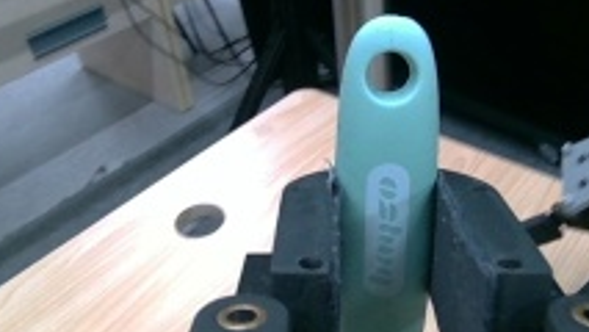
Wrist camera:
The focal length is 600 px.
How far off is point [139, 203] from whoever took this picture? ~62.5 cm
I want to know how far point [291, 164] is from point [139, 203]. ~16.3 cm
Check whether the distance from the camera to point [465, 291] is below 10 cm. yes
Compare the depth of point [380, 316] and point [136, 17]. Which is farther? point [136, 17]
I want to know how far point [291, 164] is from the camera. ~64.6 cm
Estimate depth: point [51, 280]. ~55.1 cm
